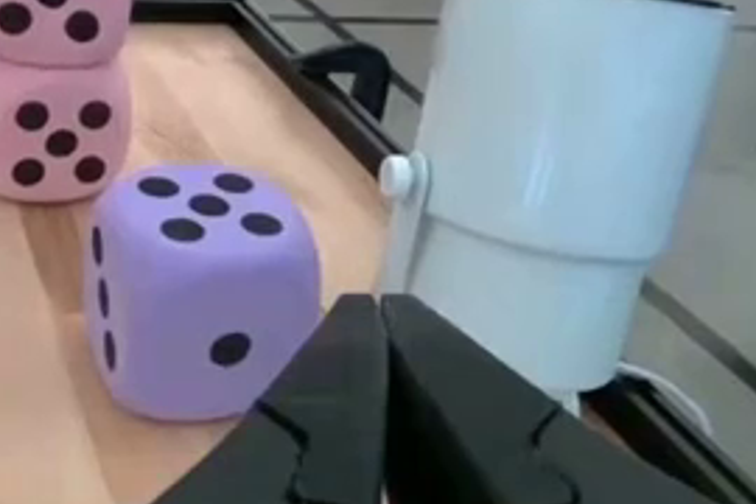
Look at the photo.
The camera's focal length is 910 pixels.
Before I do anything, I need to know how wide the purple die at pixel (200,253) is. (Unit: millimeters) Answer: 97 mm.
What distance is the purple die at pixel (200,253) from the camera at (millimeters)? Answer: 339 mm.
